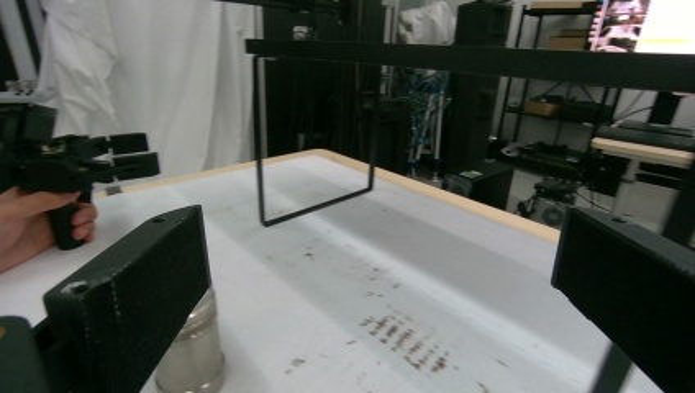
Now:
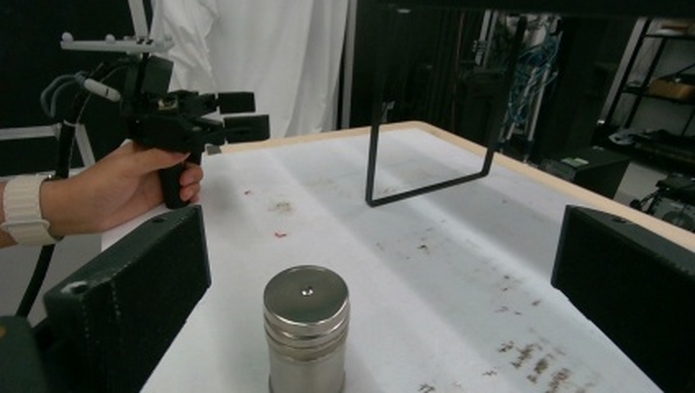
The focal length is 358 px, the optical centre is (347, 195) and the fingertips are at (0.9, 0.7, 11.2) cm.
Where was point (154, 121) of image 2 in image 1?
[39, 166]
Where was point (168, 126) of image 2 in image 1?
[53, 169]
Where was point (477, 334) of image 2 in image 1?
[345, 316]
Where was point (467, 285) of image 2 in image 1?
[342, 280]
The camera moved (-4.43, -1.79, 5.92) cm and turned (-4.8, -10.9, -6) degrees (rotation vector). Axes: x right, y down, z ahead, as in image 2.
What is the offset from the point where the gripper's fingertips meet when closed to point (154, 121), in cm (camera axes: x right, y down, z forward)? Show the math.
In image 1: (39, 166)
Lens distortion: small, but the parallax is too slight for a reliable depth
Depth by eye ≈ 29.6 cm
Right of the camera = (x − centre x) × depth / focal length = (154 − 347) × 29.6 / 358 = -16.0 cm
Down from the camera = (y − centre y) × depth / focal length = (121 − 195) × 29.6 / 358 = -6.1 cm
Offset = (right, down, depth) − fingertips = (-16.0, -6.1, 29.6) − (0.9, 0.7, 11.2) = (-16.9, -6.8, 18.4) cm
Between the fingers? no
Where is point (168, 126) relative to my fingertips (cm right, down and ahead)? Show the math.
In image 1: (53, 169)
Lens distortion: small, but the parallax is too slight for a reliable depth
Depth by eye ≈ 29.5 cm
Right of the camera ≈ -14.9 cm
Down from the camera ≈ -5.7 cm
Offset = (right, down, depth) − fingertips = (-14.9, -5.7, 29.5) − (0.9, 0.7, 11.2) = (-15.8, -6.4, 18.3) cm
Between the fingers? no
